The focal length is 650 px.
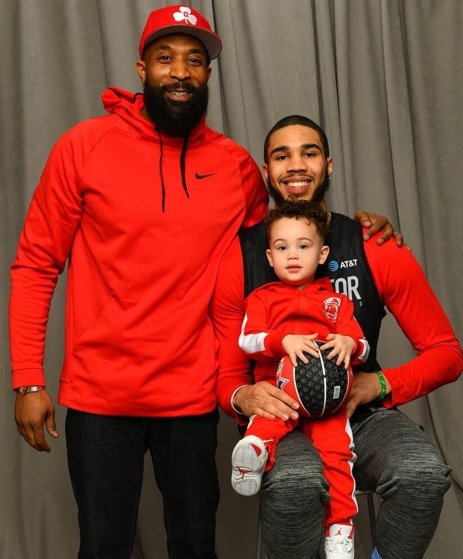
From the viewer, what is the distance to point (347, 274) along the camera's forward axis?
1.82m

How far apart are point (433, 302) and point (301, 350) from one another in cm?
49

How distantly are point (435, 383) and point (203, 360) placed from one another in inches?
24.8

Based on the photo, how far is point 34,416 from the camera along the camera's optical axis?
1.72 metres

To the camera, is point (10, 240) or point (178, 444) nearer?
point (178, 444)

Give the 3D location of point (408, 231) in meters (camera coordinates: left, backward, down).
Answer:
(-0.79, -2.91, -0.21)

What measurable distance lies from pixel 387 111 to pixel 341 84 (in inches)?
10.1

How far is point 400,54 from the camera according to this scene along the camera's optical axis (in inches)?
113

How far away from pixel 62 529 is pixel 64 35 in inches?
79.4

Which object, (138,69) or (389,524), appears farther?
(138,69)

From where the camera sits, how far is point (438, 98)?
2951mm

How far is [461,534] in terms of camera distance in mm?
2553

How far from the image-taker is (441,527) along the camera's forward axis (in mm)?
2584

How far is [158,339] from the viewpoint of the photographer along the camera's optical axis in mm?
1720

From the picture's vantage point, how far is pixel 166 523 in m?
1.85

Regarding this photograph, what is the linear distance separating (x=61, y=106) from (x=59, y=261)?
1103 millimetres

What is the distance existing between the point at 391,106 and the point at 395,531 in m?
1.97

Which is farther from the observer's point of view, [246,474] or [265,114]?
[265,114]

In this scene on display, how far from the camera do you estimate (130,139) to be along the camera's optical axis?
187cm

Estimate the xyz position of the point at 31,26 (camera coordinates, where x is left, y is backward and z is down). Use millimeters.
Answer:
(803, -2619, -1017)

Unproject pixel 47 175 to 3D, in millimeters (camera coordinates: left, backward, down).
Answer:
(513, -1816, -291)

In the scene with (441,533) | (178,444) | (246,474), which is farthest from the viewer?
(441,533)

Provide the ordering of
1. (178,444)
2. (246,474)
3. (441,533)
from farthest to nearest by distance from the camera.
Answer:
(441,533) → (178,444) → (246,474)
